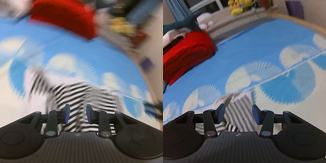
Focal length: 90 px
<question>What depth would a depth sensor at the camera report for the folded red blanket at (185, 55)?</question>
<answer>The folded red blanket at (185, 55) lies at roughly 59.9 cm from the camera.</answer>
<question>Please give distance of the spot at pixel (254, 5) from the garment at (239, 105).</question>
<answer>As the crow flies, the spot at pixel (254, 5) to the garment at (239, 105) is 131.0 cm.</answer>
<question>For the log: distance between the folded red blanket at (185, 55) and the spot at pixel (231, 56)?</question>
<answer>The spot at pixel (231, 56) lies at a distance from the folded red blanket at (185, 55) of about 36.6 cm.</answer>
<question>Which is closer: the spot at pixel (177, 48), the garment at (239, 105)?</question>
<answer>Out of the spot at pixel (177, 48) and the garment at (239, 105), closest to the camera is the garment at (239, 105).</answer>
